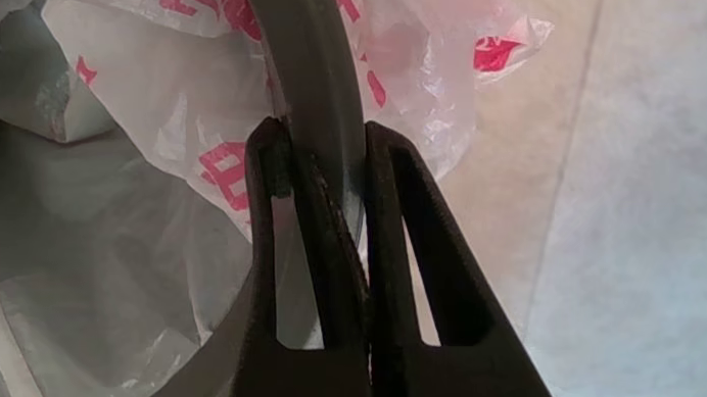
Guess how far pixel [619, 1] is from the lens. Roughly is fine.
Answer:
roughly 445 mm
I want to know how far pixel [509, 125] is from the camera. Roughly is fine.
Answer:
roughly 498 mm
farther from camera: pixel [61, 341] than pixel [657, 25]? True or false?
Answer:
false
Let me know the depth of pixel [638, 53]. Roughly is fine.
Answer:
roughly 478 mm
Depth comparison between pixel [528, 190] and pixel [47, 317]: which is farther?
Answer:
pixel [528, 190]
